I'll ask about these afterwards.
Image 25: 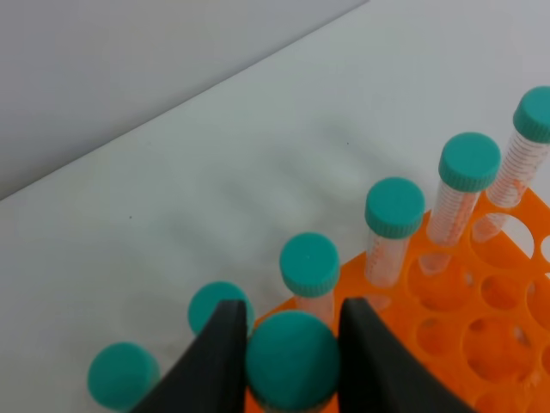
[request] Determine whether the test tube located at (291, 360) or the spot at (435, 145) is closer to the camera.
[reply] the test tube located at (291, 360)
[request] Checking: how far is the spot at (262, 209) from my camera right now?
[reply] approx. 323mm
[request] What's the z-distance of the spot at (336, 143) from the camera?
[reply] approx. 345mm
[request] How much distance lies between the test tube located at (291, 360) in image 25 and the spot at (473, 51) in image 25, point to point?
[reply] approx. 335mm
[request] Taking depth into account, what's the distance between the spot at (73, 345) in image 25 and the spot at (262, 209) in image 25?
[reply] approx. 130mm
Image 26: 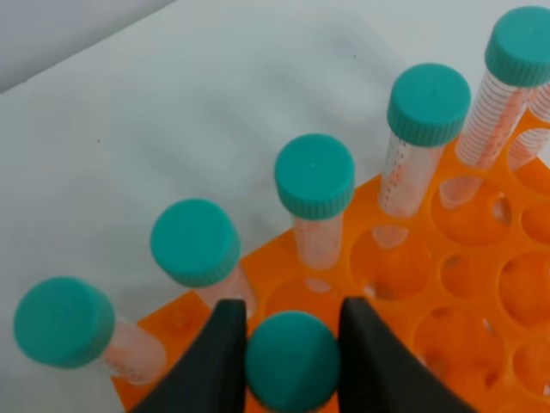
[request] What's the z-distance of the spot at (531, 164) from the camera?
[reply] approx. 219mm
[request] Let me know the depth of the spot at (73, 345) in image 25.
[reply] approx. 278mm
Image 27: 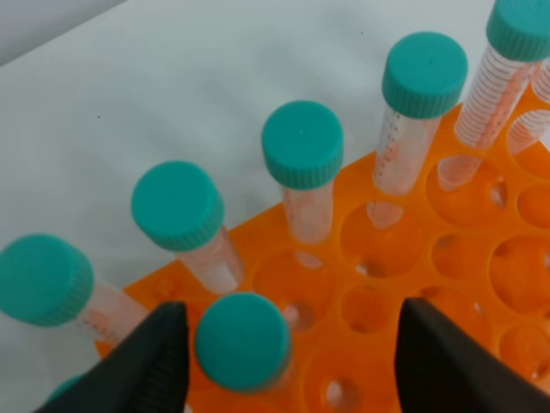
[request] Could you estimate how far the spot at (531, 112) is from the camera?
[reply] approx. 188mm
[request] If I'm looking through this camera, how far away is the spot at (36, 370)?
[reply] approx. 211mm
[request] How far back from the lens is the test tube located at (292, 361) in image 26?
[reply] approx. 106mm
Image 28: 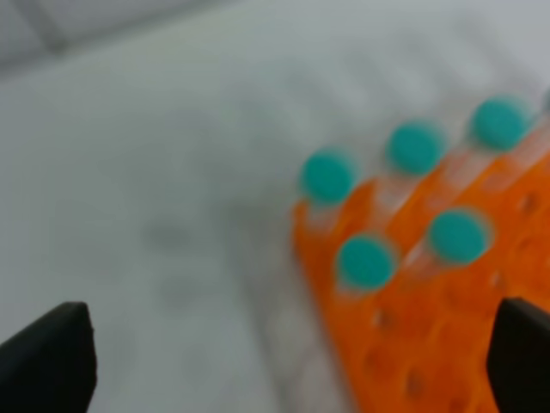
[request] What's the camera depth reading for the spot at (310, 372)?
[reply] approx. 259mm
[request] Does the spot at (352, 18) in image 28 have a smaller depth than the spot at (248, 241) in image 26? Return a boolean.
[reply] false
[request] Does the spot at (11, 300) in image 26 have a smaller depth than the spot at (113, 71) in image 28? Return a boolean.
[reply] true
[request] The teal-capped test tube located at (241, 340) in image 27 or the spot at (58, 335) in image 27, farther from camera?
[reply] the spot at (58, 335) in image 27
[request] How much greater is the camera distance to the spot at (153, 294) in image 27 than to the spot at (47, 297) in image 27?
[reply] approx. 55mm
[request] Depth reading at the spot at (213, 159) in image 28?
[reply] approx. 295mm
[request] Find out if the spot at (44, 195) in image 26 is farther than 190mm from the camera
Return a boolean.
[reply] true
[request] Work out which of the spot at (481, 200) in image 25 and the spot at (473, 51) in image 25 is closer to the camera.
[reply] the spot at (481, 200) in image 25
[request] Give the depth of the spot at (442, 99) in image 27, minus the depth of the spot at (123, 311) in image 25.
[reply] -166mm
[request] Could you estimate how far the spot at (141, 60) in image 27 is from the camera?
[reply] approx. 289mm
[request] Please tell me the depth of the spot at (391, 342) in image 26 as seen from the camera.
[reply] approx. 99mm
